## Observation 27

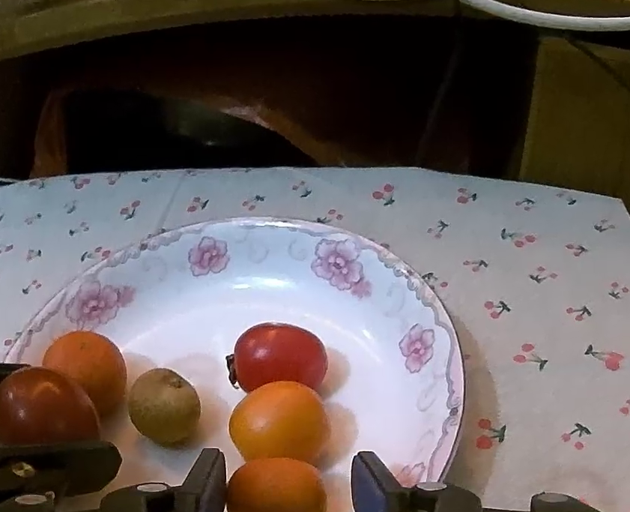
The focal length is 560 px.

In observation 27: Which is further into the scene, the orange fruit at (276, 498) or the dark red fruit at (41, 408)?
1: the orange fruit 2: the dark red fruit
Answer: 2
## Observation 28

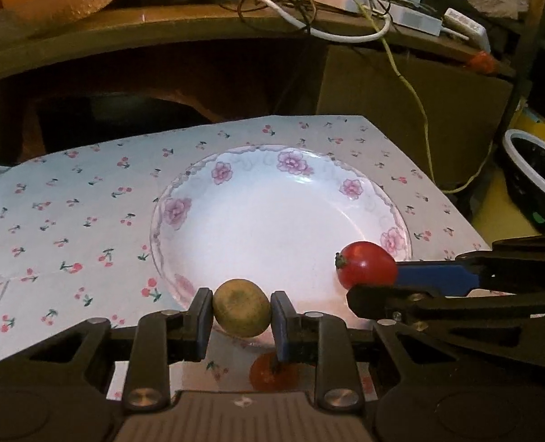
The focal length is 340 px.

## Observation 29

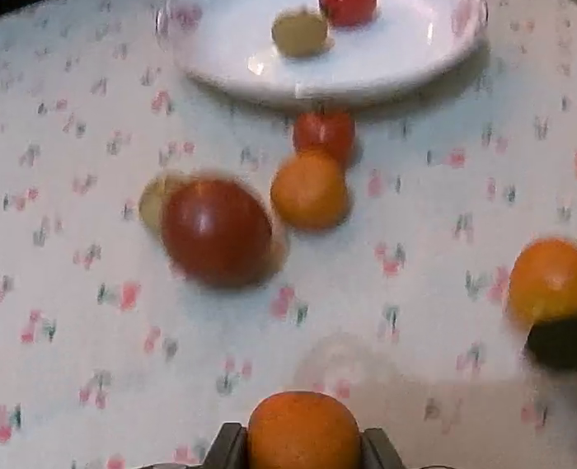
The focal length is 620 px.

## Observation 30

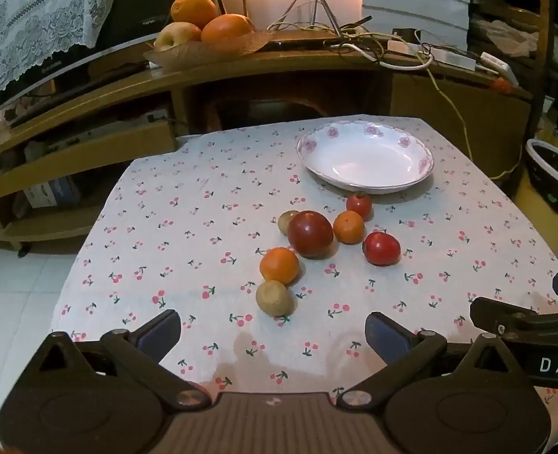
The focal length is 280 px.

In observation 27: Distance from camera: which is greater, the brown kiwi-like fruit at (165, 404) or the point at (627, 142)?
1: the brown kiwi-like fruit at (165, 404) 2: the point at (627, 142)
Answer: 2
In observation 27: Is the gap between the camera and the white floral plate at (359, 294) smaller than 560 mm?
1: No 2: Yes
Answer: 2
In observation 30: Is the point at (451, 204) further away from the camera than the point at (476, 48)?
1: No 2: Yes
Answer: 1
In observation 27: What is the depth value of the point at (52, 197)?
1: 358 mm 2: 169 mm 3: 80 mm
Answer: 1
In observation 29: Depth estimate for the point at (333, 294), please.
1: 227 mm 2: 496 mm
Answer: 1
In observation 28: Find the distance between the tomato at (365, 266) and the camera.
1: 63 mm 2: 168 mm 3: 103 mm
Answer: 2
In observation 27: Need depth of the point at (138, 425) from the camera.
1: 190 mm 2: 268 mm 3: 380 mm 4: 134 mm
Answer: 1
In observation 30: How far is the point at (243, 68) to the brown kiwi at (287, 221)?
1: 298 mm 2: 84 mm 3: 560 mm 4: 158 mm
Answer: 1
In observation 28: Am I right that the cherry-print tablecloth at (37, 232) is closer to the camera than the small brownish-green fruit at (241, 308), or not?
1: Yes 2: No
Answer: 2
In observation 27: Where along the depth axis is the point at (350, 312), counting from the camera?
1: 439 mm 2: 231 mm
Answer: 2
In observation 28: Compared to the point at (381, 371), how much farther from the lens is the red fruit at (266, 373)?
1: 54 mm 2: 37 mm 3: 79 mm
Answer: 3
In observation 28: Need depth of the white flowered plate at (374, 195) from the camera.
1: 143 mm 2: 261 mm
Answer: 2
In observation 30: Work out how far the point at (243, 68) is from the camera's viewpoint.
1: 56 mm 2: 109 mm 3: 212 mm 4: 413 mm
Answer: 4
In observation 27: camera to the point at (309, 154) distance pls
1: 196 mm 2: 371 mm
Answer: 2
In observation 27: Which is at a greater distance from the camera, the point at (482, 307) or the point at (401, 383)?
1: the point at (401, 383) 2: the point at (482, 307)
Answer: 2
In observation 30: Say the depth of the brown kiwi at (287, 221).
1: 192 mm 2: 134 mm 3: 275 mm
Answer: 3
